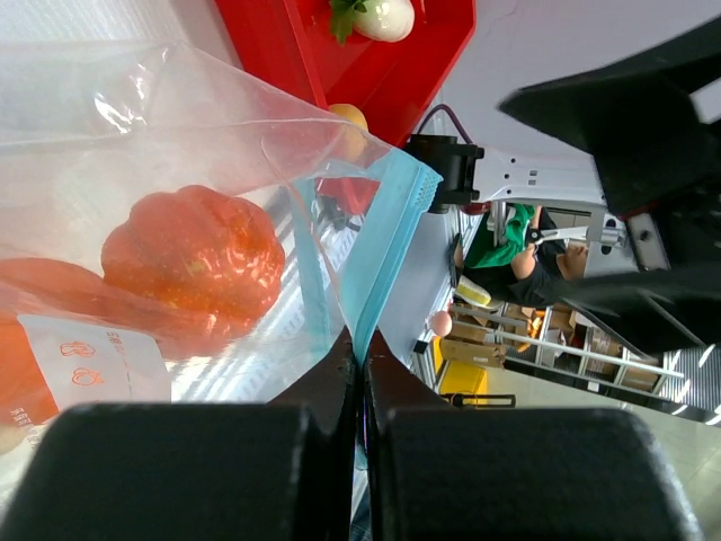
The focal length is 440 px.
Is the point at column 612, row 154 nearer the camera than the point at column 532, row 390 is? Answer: Yes.
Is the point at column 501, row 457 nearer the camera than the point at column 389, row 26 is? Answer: Yes.
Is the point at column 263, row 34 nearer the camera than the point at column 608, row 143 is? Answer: No.
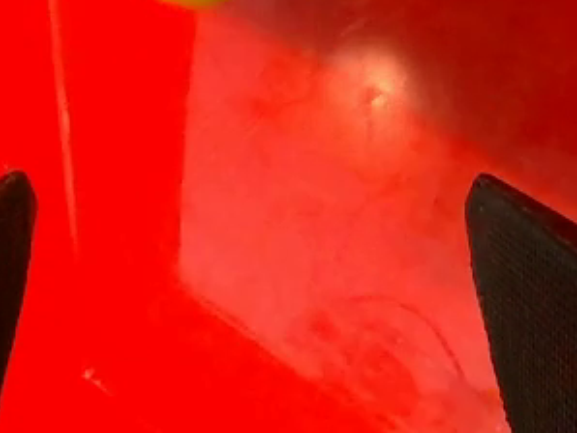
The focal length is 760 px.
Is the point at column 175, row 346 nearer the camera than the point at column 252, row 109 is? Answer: No.
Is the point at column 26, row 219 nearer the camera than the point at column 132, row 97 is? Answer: Yes.
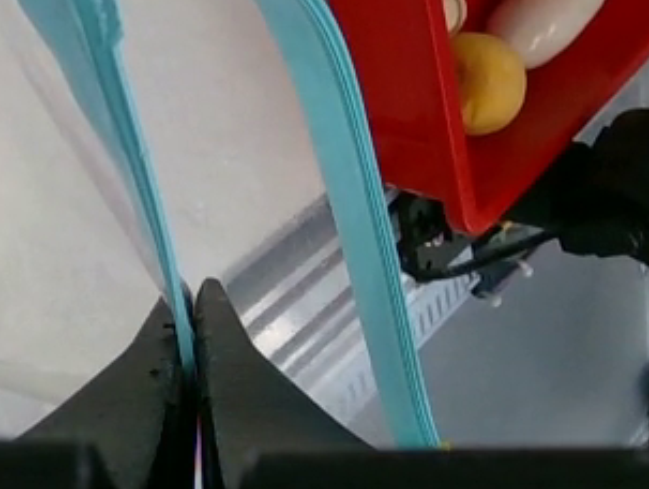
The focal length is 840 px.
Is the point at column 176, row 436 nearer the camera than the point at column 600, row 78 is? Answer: Yes.
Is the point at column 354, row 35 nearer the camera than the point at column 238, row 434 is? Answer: No.
